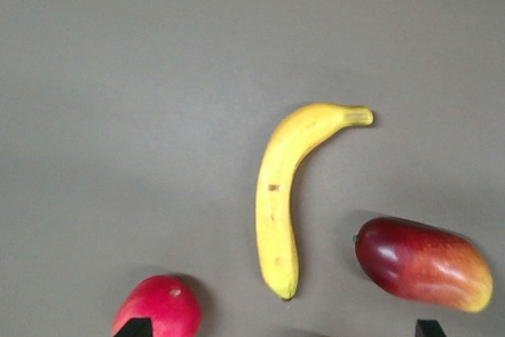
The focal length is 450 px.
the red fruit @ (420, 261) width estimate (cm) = 6.2
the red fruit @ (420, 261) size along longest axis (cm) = 11.6
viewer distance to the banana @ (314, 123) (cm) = 39.5
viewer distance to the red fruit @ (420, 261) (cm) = 35.9
